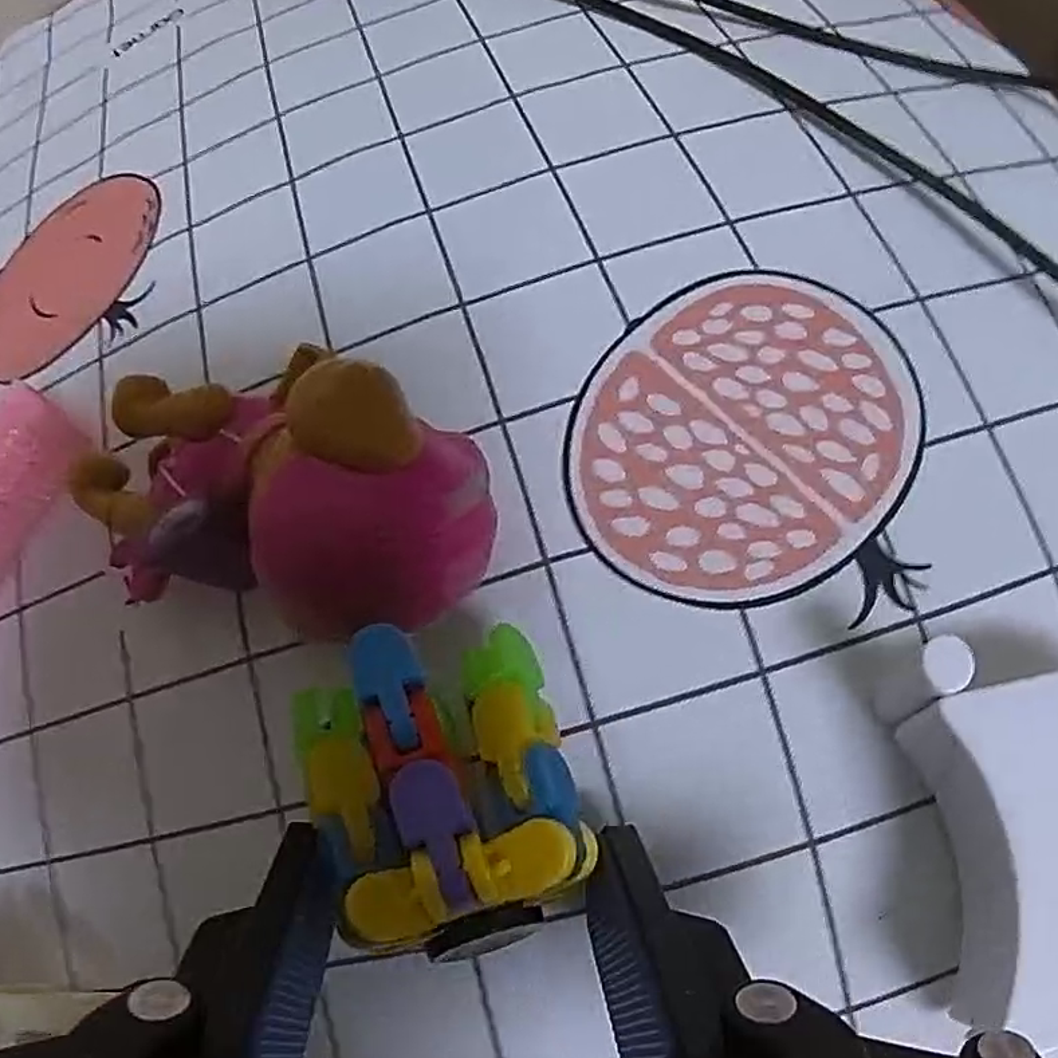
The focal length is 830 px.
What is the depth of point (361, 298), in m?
0.17
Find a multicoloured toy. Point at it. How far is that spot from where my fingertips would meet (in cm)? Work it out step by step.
Where the fingertips would meet: at (458, 857), depth ≈ 12.9 cm
Multicoloured toy: at (448, 818), depth ≈ 10.3 cm
Forward = object depth − fingertip depth = 10.3 − 12.9 = -2.6 cm
Right of the fingertips ≈ -0.2 cm
Down from the fingertips ≈ -1.3 cm
Straight-line distance = √(forward² + right² + down²) = √((-2.6)² + (-0.2)² + (-1.3)²) = 2.9 cm
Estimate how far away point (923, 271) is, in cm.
13.4
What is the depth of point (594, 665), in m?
0.14
